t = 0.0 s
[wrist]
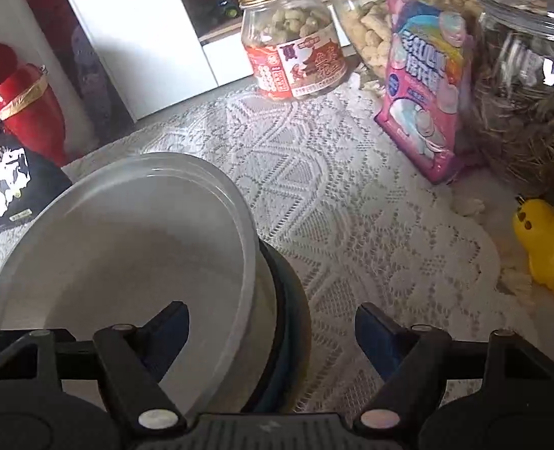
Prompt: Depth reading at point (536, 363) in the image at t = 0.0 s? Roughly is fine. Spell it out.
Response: Seven centimetres.

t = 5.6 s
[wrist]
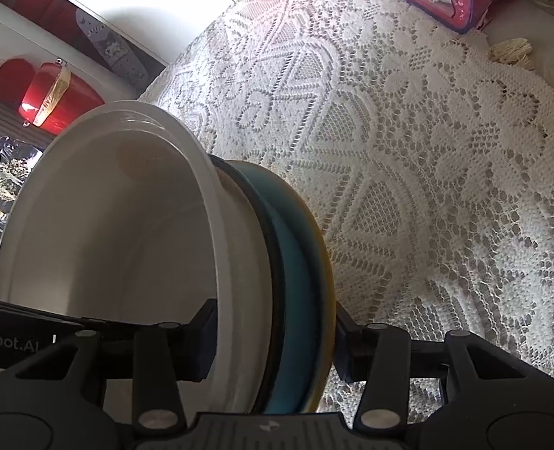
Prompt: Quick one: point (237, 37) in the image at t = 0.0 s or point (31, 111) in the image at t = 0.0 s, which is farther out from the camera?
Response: Point (237, 37) in the image at t = 0.0 s.

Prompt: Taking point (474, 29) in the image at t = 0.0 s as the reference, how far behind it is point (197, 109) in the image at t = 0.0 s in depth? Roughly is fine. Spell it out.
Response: Thirty-two centimetres.

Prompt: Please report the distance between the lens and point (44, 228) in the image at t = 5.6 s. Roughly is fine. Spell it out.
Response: Fourteen centimetres.

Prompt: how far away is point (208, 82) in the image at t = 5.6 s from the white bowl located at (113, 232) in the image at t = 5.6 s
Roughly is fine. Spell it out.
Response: Twenty-six centimetres.

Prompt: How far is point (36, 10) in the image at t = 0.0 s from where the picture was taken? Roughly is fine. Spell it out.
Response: One hundred thirty centimetres.

